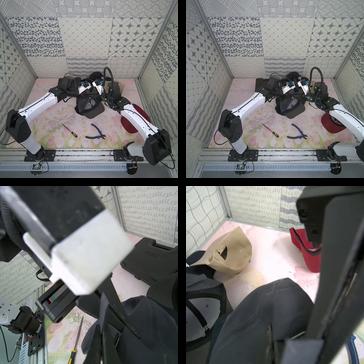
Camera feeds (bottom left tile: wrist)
The distance from the fingertips to the black case at (156, 261) is 38 cm.
